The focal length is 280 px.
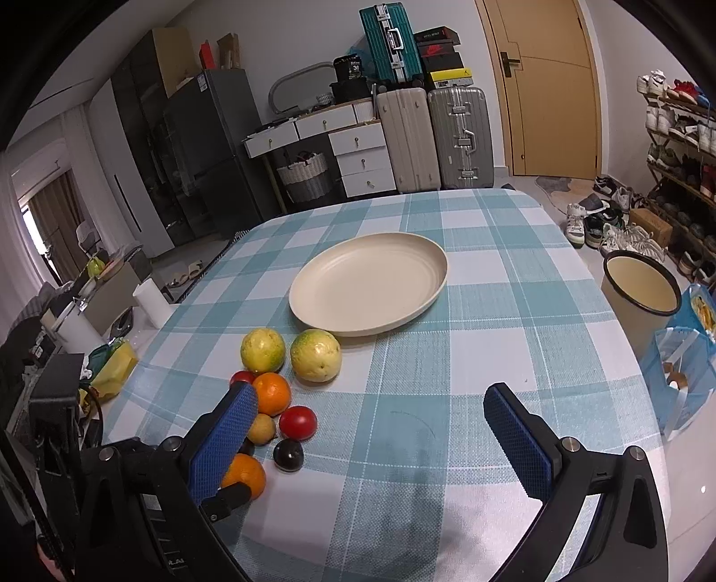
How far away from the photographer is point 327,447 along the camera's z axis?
0.660 ft

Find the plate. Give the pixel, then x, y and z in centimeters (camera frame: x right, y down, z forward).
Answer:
(369,282), at (-0.1, -3.5, 34.9)

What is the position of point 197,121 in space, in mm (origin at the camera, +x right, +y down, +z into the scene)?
(-1311, -1420, 1393)

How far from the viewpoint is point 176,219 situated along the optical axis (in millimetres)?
2166

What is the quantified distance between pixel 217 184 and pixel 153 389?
6.719 feet

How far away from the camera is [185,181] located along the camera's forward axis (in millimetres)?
1853

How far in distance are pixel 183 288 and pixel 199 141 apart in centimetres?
114.5

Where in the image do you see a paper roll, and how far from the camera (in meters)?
(152, 302), 0.556 meters

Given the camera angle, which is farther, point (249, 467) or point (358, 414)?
point (358, 414)

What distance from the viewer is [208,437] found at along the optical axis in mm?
70

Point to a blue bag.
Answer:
(684, 376)

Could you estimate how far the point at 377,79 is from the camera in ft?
4.109

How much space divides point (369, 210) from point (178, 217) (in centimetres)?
259.7

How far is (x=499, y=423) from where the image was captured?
0.093 metres

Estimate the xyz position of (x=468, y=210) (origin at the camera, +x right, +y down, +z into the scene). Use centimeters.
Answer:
(17.9, -18.3, 46.0)

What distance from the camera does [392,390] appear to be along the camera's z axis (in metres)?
0.231

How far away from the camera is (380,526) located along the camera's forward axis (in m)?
0.146

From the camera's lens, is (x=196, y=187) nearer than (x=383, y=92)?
No

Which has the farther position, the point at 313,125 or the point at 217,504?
the point at 313,125

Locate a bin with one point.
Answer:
(640, 298)

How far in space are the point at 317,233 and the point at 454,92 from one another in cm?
137.4
